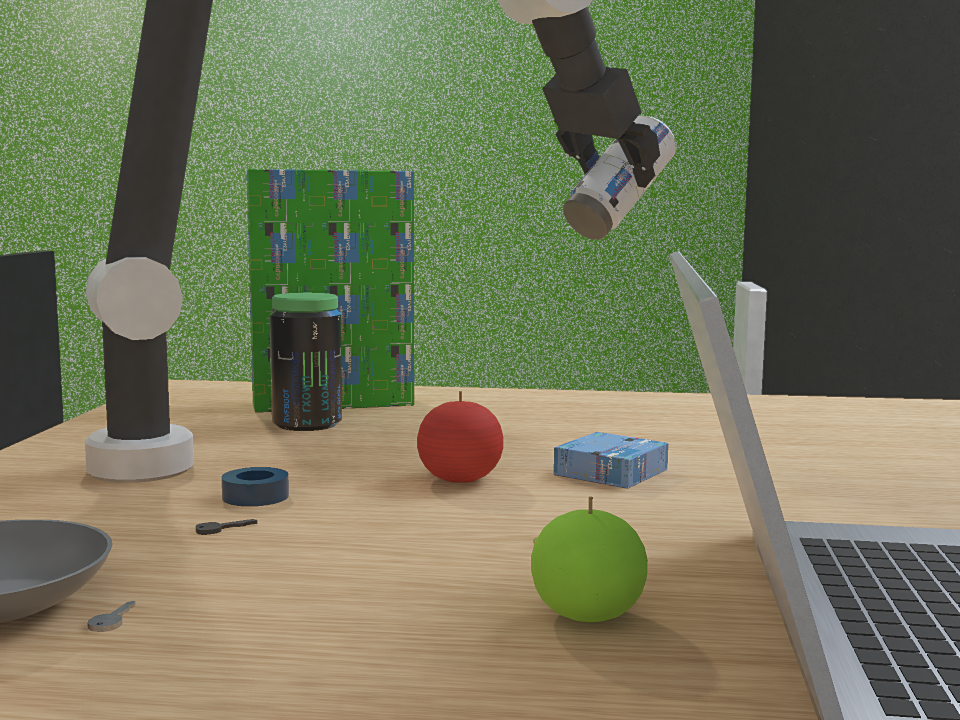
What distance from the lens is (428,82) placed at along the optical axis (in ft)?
13.154

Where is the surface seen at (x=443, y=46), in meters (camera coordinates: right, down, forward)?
(-0.140, -1.199, 4.010)

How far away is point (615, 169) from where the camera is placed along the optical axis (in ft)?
3.720

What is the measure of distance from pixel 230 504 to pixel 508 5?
1.768ft

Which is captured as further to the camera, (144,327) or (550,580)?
(144,327)

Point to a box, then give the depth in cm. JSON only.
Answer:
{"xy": [342, 258], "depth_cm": 123.0}

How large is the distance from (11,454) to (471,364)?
3.251m

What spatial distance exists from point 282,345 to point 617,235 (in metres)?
3.421

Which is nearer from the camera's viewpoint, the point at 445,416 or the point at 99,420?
the point at 445,416

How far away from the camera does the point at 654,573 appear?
2.363 ft

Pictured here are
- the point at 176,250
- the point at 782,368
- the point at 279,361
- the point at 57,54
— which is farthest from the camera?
the point at 782,368

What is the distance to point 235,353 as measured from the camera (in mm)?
3888

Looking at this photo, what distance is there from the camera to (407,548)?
76.7cm

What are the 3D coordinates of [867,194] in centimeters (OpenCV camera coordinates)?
(145.3, -62.1, 393.2)

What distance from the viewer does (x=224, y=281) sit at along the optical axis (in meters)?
3.834

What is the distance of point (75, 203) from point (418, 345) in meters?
1.359

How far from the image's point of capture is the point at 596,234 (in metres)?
1.146

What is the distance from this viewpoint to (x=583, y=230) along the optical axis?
1.156m
